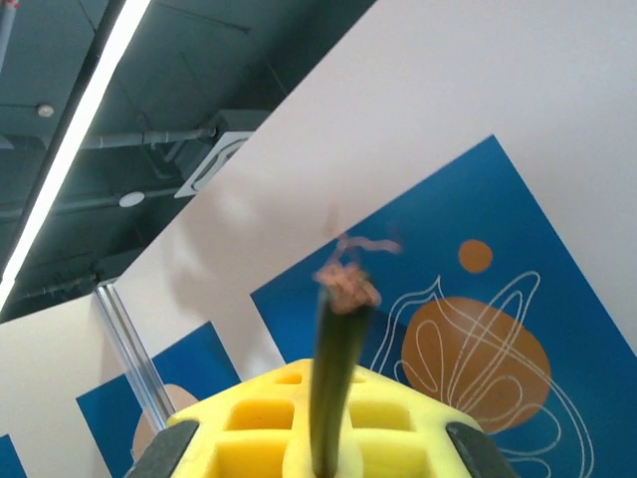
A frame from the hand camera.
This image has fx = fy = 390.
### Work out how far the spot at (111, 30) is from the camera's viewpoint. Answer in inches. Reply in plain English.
The spot at (111, 30) sits about 64.5in away.

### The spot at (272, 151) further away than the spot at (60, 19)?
No

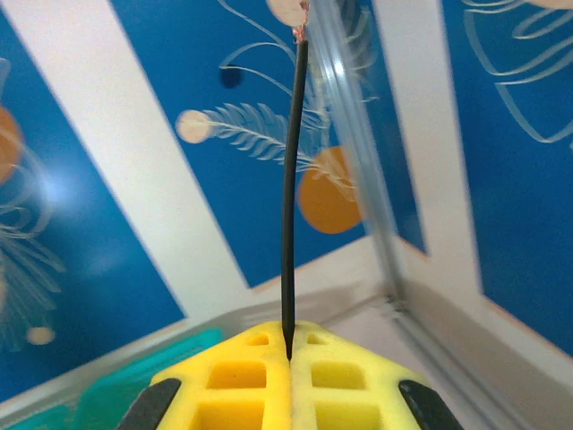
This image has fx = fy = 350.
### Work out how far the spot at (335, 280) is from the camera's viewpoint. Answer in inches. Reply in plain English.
The spot at (335, 280) sits about 27.5in away.

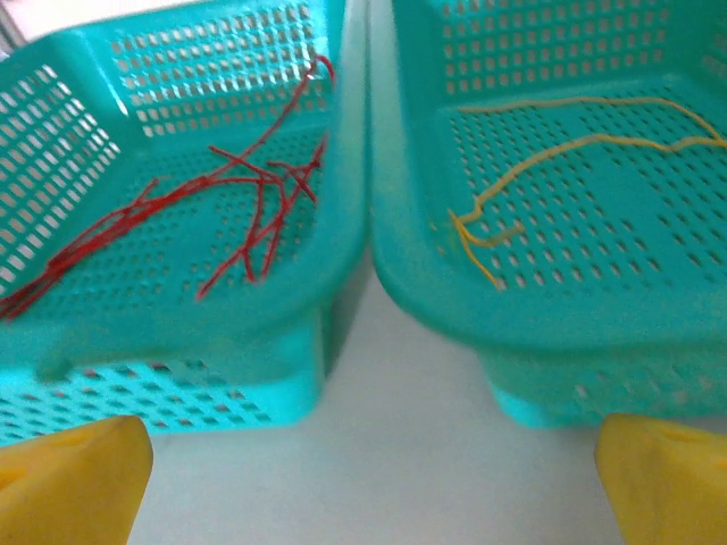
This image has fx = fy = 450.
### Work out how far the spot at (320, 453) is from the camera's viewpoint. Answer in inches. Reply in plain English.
The spot at (320, 453) sits about 7.0in away.

